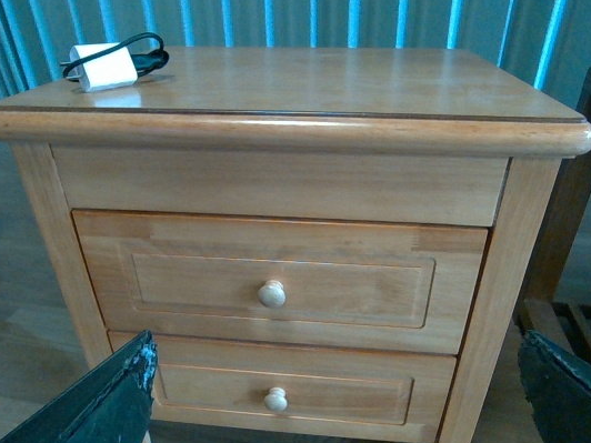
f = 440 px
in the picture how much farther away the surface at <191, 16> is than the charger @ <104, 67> 113.5 cm
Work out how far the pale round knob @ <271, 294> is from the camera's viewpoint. 40.1 cm
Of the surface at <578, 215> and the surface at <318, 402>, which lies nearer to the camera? the surface at <318, 402>
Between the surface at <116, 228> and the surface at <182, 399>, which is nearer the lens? the surface at <116, 228>
